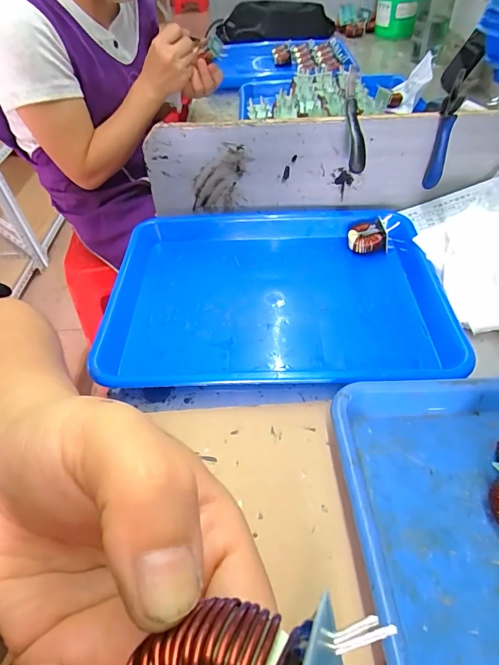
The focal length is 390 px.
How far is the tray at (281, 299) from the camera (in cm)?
41.9
